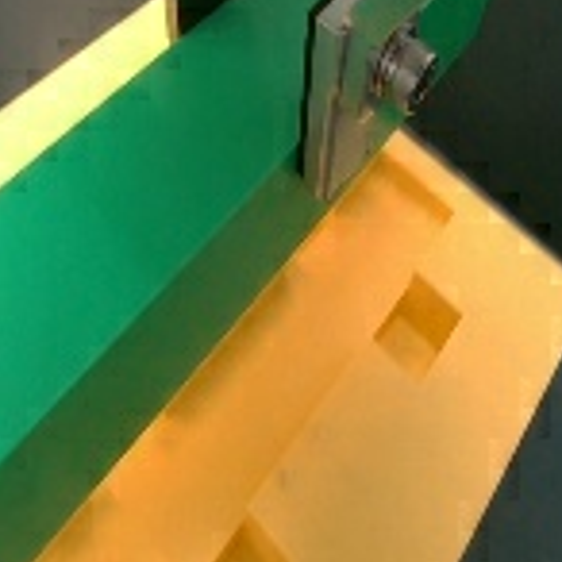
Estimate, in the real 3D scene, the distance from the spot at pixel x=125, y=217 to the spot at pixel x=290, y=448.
11.3 cm

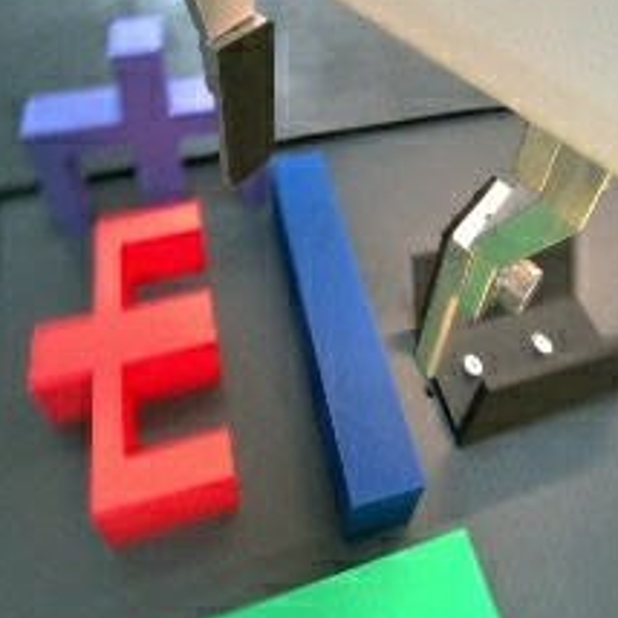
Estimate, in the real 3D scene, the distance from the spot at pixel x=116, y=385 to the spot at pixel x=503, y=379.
20.1 cm

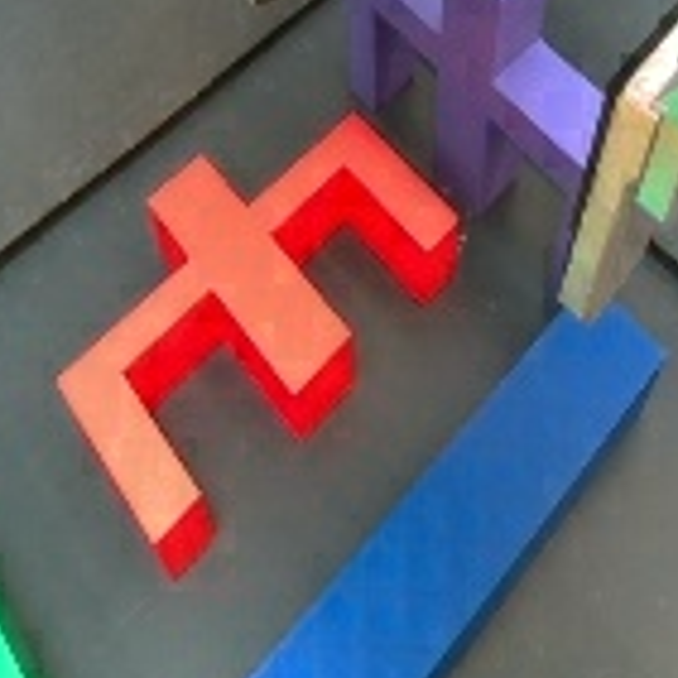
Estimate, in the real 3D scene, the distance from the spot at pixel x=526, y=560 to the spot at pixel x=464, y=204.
13.5 cm

